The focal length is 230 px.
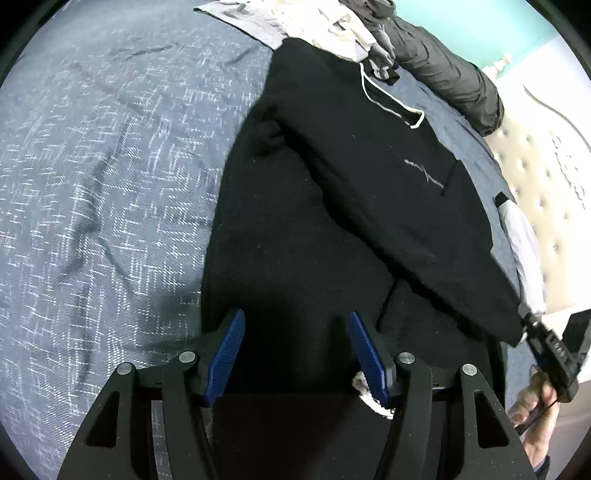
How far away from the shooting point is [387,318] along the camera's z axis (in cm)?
15.7

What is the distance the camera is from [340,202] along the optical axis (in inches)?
6.23

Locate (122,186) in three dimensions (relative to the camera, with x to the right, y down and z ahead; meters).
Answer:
(-0.109, -0.041, 0.107)

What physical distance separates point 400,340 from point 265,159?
170mm

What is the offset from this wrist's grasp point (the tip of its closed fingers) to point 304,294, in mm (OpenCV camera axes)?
(5, -9, 7)

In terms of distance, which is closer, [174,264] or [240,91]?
[174,264]

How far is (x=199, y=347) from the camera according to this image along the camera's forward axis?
7.8 cm

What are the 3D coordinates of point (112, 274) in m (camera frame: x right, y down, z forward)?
(-0.104, 0.012, 0.096)

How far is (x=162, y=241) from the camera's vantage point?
116 mm

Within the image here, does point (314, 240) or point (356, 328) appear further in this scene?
point (314, 240)

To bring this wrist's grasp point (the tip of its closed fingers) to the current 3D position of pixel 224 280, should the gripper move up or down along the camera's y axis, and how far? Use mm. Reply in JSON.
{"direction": "up", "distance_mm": 19}

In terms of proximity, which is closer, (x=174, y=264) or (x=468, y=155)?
(x=174, y=264)

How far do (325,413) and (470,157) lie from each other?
78.2 cm

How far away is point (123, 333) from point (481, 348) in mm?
372

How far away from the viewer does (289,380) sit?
0.395 ft

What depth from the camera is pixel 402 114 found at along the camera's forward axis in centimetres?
32.0

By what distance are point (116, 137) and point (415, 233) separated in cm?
25.9

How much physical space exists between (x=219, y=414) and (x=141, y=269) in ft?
0.303

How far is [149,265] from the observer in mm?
109

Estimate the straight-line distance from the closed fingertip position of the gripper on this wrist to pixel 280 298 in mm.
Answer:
12

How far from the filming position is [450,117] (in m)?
0.602

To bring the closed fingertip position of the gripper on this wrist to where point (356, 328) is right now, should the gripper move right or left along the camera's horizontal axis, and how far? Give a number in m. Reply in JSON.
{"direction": "right", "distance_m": 0.029}

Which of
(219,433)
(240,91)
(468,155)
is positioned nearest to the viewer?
(219,433)

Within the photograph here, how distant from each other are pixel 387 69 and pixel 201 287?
0.573 metres

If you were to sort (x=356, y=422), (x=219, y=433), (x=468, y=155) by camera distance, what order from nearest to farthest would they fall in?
(x=219, y=433) < (x=356, y=422) < (x=468, y=155)

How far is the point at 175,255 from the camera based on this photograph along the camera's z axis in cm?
11.8

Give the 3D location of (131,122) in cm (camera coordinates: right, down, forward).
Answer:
(-12.1, -9.5, 11.3)
